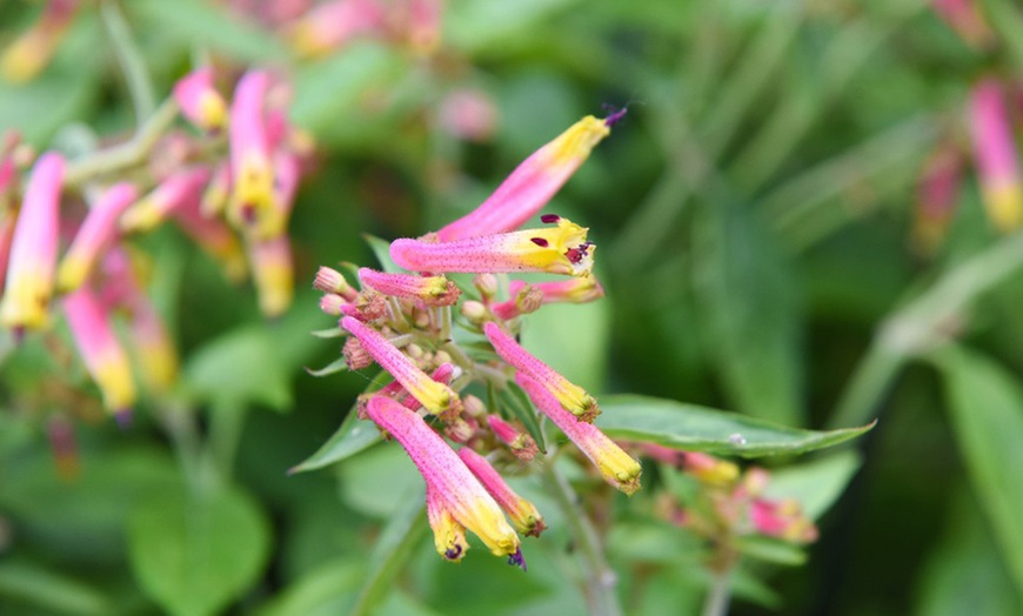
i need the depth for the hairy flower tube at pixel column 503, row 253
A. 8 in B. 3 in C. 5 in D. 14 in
A.
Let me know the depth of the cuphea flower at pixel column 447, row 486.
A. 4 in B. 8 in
B.
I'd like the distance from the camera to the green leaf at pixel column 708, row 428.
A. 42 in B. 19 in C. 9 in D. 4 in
C.
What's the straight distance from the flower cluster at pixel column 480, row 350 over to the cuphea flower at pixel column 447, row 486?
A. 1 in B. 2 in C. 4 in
A.
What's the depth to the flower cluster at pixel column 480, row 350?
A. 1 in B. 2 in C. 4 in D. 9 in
D.
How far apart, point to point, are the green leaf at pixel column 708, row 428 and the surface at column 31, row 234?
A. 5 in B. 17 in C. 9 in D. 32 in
A.
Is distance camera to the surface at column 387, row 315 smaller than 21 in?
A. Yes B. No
A.
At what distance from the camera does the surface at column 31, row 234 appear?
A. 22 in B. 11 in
B.
